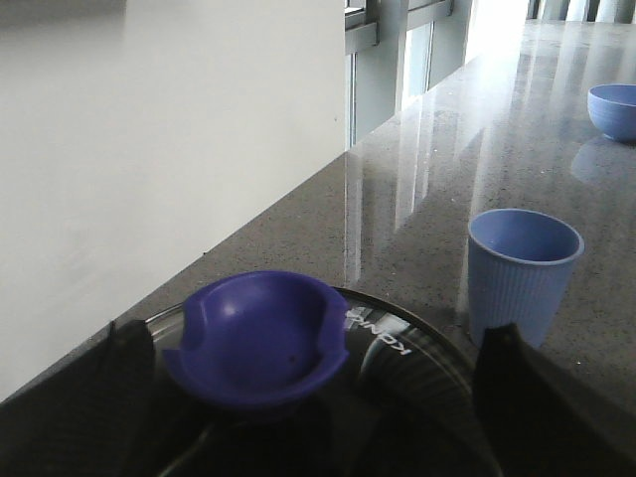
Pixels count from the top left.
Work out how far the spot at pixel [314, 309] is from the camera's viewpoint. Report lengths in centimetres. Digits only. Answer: 16.8
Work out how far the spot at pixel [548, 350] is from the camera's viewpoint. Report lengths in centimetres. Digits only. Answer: 40.6
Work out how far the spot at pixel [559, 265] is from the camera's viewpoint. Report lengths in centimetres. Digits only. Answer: 34.0
